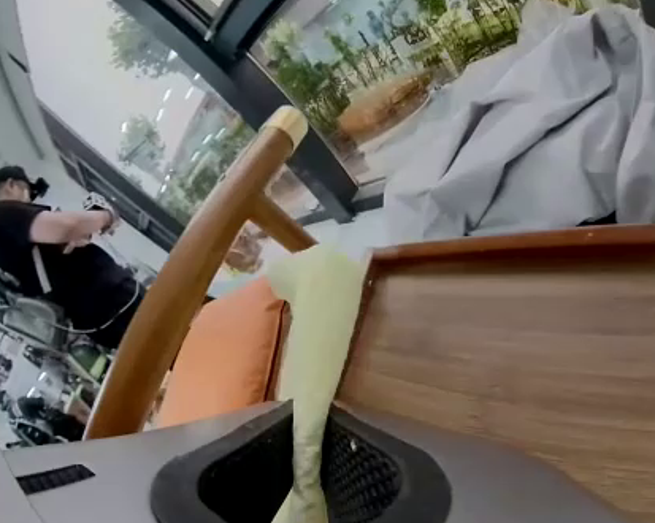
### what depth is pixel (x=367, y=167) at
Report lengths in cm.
88.9 cm.

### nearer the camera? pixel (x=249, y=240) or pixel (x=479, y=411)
Pixel (x=479, y=411).

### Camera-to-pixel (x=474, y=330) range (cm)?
12.7 cm.

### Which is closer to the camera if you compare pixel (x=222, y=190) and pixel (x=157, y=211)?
Pixel (x=222, y=190).

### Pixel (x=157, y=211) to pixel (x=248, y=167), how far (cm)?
210.1 cm.

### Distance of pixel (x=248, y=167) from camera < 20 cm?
Yep.

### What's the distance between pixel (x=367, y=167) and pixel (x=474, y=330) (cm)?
86.2 cm.

